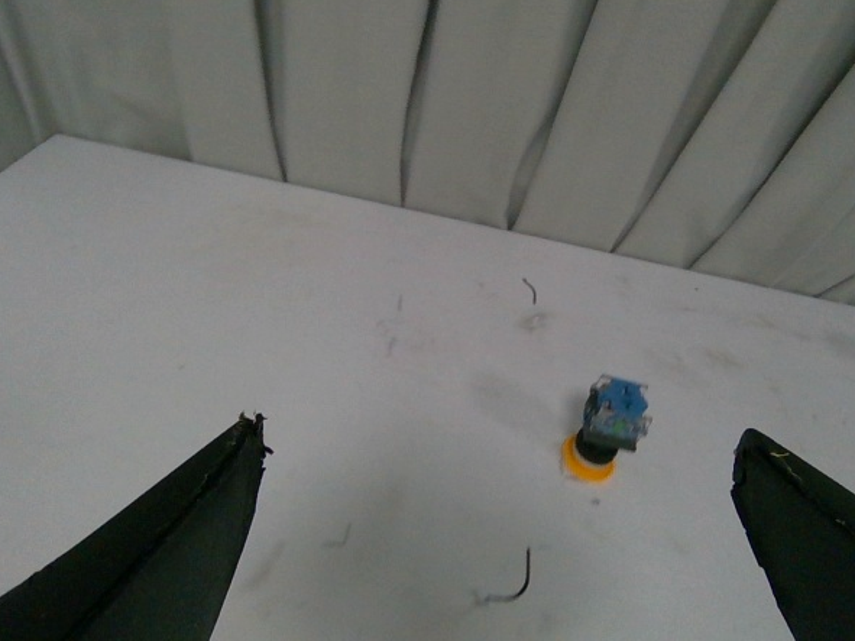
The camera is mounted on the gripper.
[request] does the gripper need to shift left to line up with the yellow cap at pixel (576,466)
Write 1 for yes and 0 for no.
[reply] 0
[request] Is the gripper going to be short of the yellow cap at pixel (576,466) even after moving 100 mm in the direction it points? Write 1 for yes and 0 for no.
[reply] 1
